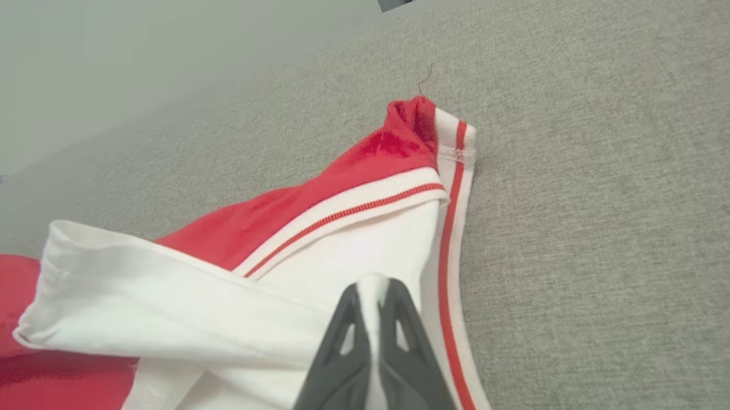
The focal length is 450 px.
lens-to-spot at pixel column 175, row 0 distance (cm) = 74.0
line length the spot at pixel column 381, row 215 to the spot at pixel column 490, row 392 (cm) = 6.6
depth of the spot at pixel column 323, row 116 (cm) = 27.9
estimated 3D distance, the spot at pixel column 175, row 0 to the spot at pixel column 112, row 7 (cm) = 11.3
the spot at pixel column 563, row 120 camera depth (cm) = 19.3
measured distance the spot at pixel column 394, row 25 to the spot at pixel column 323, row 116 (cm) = 11.3
